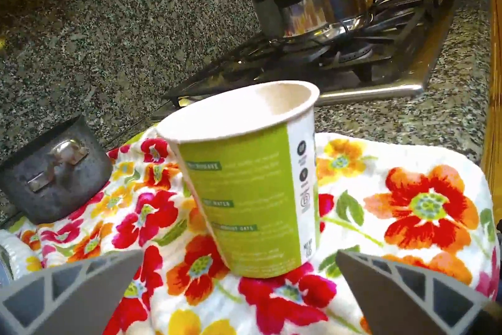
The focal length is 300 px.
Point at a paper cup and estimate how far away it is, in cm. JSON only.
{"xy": [243, 144], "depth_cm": 12.8}
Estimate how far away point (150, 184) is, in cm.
36.1
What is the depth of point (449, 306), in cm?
6.6
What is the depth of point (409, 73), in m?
0.322
